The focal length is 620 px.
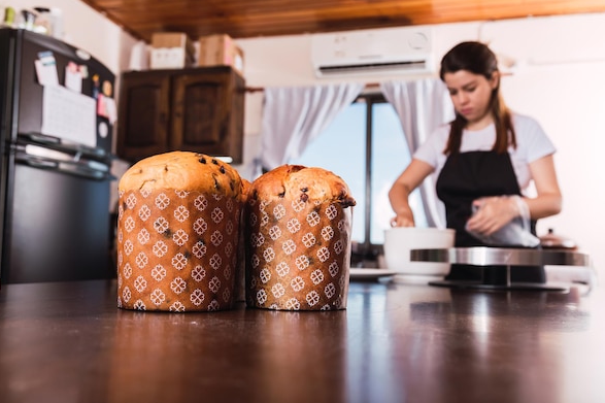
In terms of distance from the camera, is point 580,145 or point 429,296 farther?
point 580,145

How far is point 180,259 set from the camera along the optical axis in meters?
0.55

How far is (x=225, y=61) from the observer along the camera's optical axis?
13.5 feet

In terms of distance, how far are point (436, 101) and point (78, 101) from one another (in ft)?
7.43

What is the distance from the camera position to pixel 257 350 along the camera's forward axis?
34 centimetres

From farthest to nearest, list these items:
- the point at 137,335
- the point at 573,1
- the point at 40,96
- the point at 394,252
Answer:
the point at 573,1
the point at 40,96
the point at 394,252
the point at 137,335

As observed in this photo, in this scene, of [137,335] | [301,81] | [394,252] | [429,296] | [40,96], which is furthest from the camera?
[301,81]

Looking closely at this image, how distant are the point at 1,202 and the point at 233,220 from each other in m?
2.40

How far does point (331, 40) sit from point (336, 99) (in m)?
0.40

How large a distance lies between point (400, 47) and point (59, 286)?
351 centimetres

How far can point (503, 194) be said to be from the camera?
1.83 meters

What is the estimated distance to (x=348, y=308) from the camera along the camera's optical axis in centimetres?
66

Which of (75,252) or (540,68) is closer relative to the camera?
(75,252)

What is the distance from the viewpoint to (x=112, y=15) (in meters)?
4.15

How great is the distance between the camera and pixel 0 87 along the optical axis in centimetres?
268

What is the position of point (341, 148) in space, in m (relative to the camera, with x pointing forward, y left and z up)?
(4.46, -0.28, 0.38)

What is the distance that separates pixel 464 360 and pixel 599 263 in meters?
3.90

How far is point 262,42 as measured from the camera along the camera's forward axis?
14.8 ft

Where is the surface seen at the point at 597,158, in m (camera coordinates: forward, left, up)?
(3.84, -1.83, 0.27)

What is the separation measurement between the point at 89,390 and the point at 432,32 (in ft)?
13.5

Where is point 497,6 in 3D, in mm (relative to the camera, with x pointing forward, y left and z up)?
(3855, -1214, 1214)

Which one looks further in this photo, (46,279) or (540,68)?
(540,68)

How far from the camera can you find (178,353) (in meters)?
0.32
